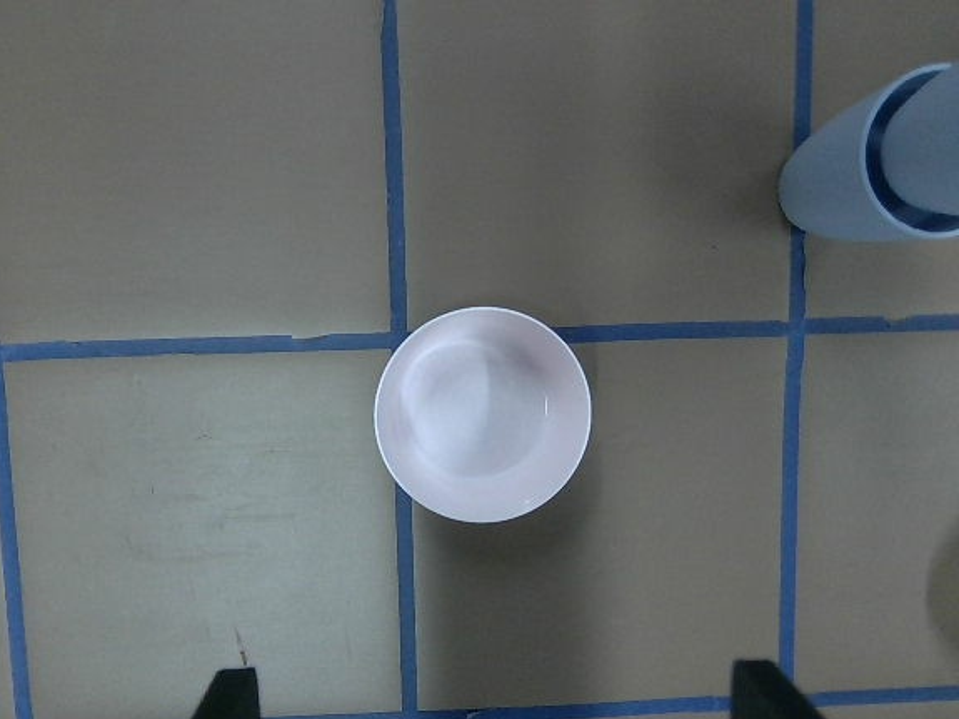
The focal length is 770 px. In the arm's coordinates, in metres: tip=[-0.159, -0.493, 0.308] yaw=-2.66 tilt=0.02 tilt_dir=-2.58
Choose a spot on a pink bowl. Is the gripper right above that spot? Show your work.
Pink bowl: at (481, 414)
Where the gripper would land: (438, 445)
Offset right in the image ≈ 0.025 m
Offset up in the image ≈ 0.018 m
Image right, in the arm's axes = (cos(yaw), sin(yaw)) = (cos(-2.66), sin(-2.66)) = (-0.886, -0.463)
Image up, in the arm's axes = (-sin(yaw), cos(yaw)) = (0.463, -0.886)
Move = offset right × image right + offset up × image up = 0.025 × (-0.886, -0.463) + 0.018 × (0.463, -0.886) = (-0.014, -0.028) m
Target = tip + move = (-0.159, -0.493) + (-0.014, -0.028) = (-0.173, -0.521) m
Distance to move = √((-0.014)² + (-0.028)²) = 0.031 m
Lined up (within 0.02 m)? 0.031 ≥ 0.02, so no
